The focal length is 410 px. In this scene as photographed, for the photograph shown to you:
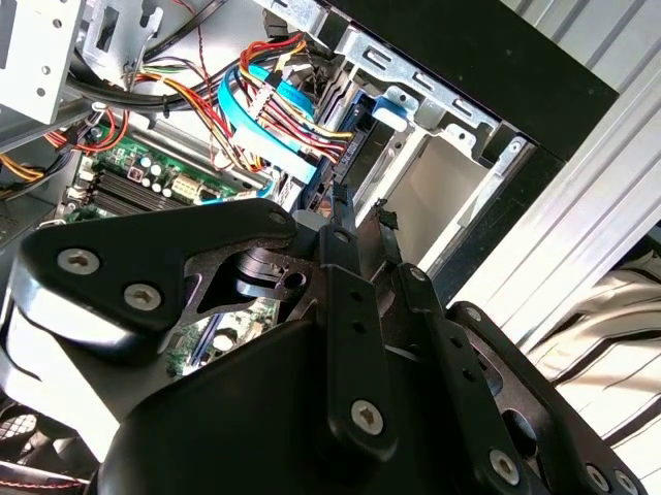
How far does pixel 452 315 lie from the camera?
122 millimetres

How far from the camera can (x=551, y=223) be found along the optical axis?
413 mm

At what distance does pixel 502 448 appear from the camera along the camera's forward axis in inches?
2.75

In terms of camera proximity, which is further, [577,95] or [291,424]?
[577,95]

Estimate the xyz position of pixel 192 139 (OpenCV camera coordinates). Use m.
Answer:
(-0.117, -0.091, 0.349)

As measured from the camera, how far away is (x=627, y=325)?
443 mm

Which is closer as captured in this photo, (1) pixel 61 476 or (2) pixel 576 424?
(2) pixel 576 424

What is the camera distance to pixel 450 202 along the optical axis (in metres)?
0.260

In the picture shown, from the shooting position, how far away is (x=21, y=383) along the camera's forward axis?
75 mm

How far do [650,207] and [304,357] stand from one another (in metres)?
0.470

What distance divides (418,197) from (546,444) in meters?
0.245

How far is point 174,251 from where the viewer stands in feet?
0.269

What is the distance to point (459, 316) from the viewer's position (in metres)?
0.120

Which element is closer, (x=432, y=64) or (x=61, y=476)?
(x=432, y=64)

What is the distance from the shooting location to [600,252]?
431 mm

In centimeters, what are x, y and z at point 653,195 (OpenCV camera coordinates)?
(32.3, -5.0, 40.2)

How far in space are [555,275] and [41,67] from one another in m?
0.471

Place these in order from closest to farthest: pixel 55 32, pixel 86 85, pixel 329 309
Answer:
pixel 329 309, pixel 55 32, pixel 86 85

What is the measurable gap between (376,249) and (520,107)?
3.91 inches

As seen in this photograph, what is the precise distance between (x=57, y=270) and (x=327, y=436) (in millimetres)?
50

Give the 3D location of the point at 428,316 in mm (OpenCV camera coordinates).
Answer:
(25, 18, 101)

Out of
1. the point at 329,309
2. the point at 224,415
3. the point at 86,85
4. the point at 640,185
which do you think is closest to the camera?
the point at 224,415

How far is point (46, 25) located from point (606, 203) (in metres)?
0.463
